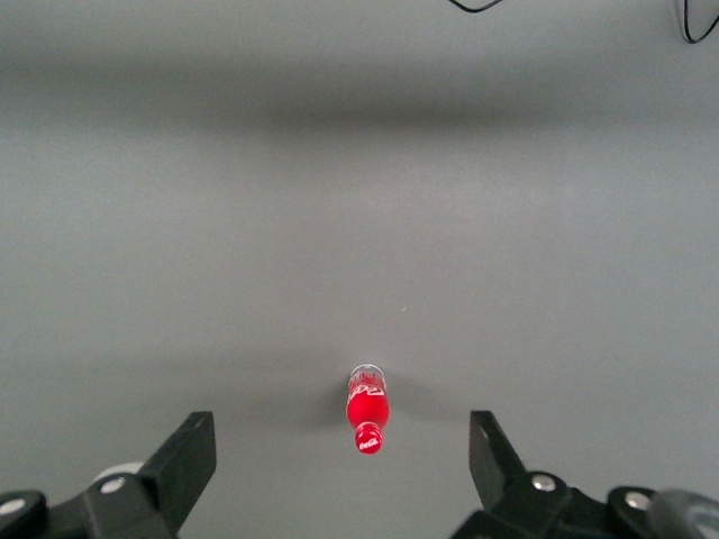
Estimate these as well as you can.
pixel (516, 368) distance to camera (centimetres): 63
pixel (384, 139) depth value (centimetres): 61
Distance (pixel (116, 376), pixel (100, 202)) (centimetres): 24
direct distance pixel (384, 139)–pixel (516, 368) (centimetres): 37
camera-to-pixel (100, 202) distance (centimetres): 61
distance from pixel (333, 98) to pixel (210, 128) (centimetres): 17
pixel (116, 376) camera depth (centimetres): 63
